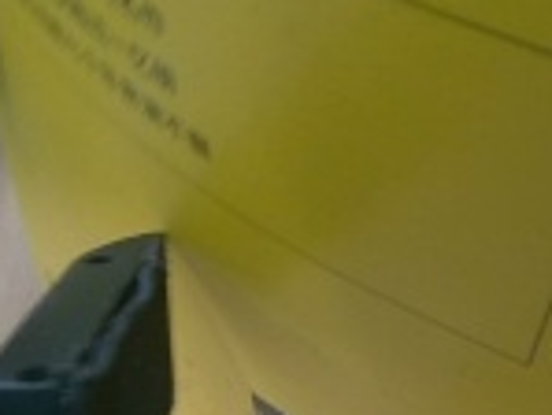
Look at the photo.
Question: Tell me how far it is between point column 494, row 46 and point column 53, row 342. Use millimeters. Roughly is fine.
Answer: about 47 millimeters

Question: Tell me how far it is between point column 346, row 394 and point column 105, row 376. Use millimeters. Roughly is fine.
Answer: about 52 millimeters

Question: Tell me how far it is between point column 42, row 398 and point column 161, row 87. Use millimeters. Roughly is fine.
Answer: about 43 millimeters

Question: Do you think point column 346, row 394 or point column 42, row 398 is closer to the camera?
Answer: point column 42, row 398

